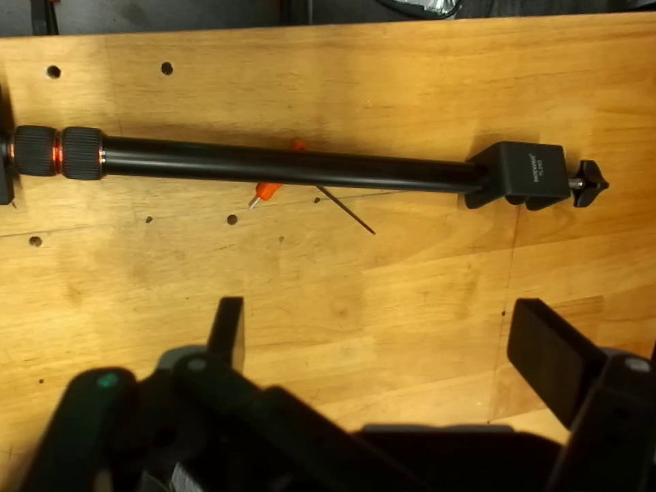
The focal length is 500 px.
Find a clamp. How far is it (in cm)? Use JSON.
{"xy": [533, 173], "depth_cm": 44.0}
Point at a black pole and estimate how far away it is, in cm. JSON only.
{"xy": [283, 166], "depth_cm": 38.8}
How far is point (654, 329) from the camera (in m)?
0.62
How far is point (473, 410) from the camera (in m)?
0.60
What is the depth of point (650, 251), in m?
0.57
